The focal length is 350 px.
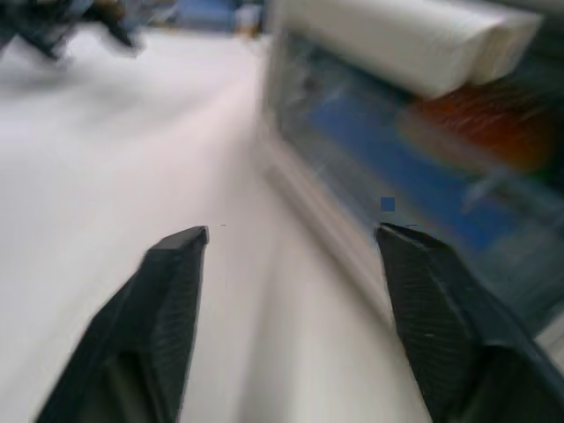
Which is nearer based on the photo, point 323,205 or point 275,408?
point 275,408

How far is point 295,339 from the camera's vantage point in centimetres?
20.2

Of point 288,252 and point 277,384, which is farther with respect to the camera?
point 288,252

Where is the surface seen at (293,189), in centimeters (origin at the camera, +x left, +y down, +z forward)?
(-1.3, -1.7, 27.1)

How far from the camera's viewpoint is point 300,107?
0.302 m

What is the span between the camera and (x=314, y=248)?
0.869ft

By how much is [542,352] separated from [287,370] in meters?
0.147

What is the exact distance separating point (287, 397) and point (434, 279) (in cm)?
13.8

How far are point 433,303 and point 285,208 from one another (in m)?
0.234

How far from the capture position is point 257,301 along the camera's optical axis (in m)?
0.218

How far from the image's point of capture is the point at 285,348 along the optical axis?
19.6 cm

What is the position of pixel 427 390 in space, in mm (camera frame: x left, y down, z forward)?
(-30, 36, 70)

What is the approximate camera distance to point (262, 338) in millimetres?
198

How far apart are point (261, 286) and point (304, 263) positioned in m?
0.039

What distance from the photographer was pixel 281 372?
0.606 feet

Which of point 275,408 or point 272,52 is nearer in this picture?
point 275,408

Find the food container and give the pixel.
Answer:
(458, 167)

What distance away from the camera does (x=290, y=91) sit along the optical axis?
0.294 meters
